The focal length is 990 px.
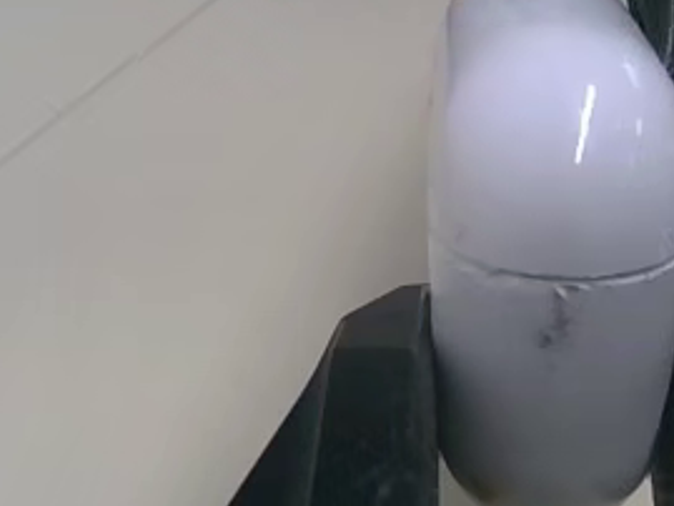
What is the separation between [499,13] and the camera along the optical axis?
7.7cm

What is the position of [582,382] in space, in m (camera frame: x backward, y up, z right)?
(-0.072, -0.010, 0.018)

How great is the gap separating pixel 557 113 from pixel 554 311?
14 mm

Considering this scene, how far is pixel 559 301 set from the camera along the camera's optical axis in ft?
0.226

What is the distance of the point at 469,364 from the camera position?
0.247 ft

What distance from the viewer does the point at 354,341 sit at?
0.078 metres

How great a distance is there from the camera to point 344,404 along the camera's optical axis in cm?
7.1

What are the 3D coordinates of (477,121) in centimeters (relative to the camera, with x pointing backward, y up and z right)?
(-7.1, 1.0, 1.0)

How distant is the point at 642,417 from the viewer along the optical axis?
7.4 cm

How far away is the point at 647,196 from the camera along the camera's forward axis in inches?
2.64

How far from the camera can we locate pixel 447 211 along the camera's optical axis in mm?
73

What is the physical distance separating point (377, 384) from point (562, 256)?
17mm

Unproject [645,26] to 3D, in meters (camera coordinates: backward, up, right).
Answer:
(-0.095, 0.023, 0.031)

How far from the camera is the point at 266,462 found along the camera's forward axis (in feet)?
0.226
